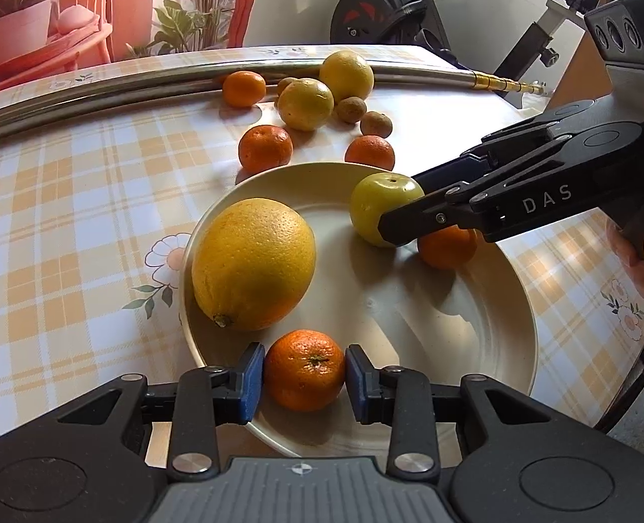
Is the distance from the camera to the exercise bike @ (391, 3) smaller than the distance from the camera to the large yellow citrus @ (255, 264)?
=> no
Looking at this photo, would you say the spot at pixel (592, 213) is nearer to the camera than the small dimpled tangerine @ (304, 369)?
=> no
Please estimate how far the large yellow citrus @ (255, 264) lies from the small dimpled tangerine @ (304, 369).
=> 45 mm
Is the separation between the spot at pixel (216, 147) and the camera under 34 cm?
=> yes
